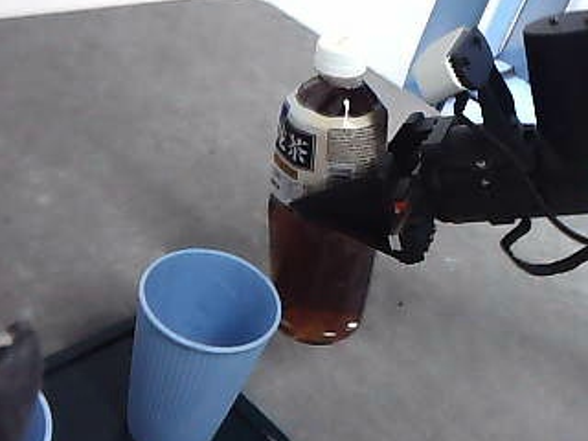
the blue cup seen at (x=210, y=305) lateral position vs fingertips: 91 mm to the left
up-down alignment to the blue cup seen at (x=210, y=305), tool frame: 212 mm down
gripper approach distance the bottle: 384 mm
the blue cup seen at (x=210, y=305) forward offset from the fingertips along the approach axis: 354 mm
